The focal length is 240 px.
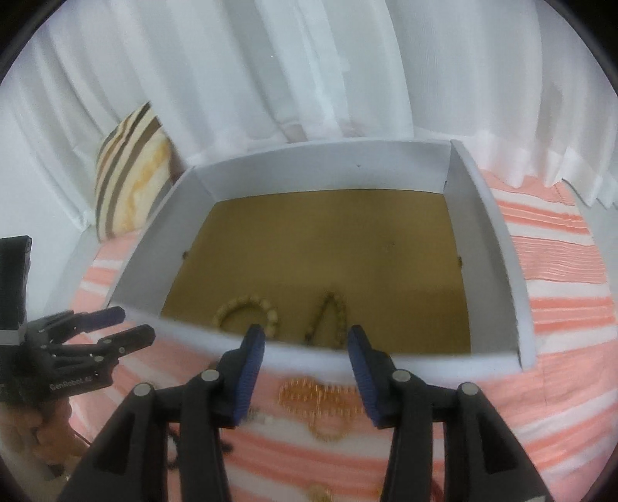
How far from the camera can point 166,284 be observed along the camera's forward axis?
350 mm

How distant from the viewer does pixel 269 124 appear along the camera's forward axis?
0.376 meters

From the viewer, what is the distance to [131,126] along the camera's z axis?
1.453ft

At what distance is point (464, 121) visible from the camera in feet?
0.890

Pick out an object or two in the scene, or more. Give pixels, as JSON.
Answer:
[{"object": "gold chain", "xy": [321, 398]}]

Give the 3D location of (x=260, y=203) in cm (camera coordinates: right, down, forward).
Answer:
(-8.4, -11.5, 42.3)

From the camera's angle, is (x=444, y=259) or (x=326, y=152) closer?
(x=444, y=259)

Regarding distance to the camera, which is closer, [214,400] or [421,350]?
[214,400]

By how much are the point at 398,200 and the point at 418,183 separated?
48 millimetres

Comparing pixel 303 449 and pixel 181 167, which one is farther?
pixel 181 167

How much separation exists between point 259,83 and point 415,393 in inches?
18.12

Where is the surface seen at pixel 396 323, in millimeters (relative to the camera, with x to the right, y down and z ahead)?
(101, 64, 245)

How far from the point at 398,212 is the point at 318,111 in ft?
0.767

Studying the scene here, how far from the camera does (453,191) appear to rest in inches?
11.12

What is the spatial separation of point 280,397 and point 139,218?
0.537 metres

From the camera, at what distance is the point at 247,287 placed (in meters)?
0.320

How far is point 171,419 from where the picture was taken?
0.061 metres

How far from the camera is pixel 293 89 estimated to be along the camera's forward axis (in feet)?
1.082
